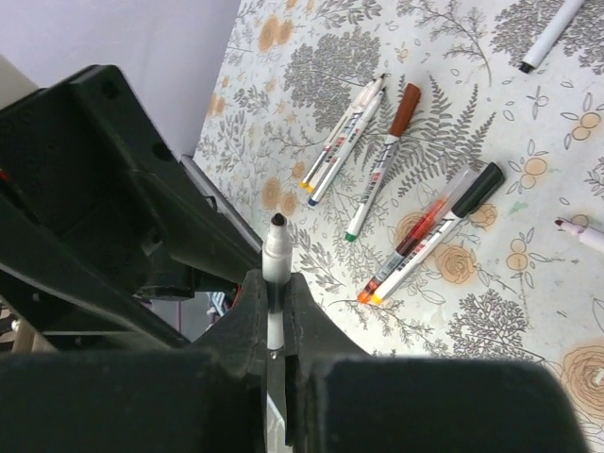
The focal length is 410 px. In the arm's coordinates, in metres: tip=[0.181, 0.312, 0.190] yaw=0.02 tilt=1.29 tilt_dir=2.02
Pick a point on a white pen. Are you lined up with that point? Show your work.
White pen: pixel (276, 260)
Going straight down, the gripper lands at: (523, 290)
Offset right in the picture: about 0.024 m, after correcting for the viewing angle (in raw pixels, the point is left of the landing spot)
Offset up in the picture: about 0.004 m
Picture right, in the arm's axes = (cos(yaw), sin(yaw)) = (cos(0.02), sin(0.02)) = (1.000, 0.020)
Picture up, in the arm's axes = (-sin(yaw), cos(yaw)) = (-0.020, 1.000)
Move = offset right * picture right + offset up * picture up = 0.024 * (1.000, 0.020) + 0.004 * (-0.020, 1.000) = (0.024, 0.004) m
Target = tip + move = (0.181, 0.312) + (0.024, 0.004) = (0.205, 0.316) m
Length of the move = sqrt(0.024^2 + 0.004^2) = 0.024 m
Lined up (within 0.02 m)? 0.024 >= 0.02, so no
